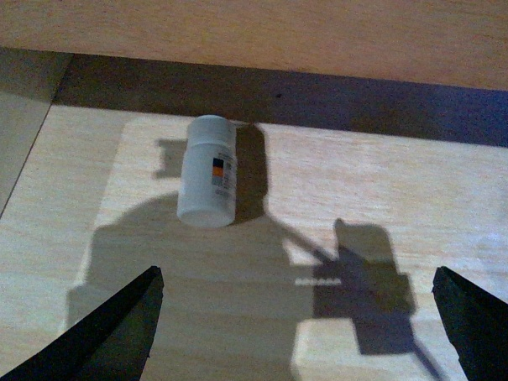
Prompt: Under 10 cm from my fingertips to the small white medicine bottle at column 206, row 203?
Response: yes

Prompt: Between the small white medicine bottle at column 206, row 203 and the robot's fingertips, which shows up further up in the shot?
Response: the small white medicine bottle at column 206, row 203

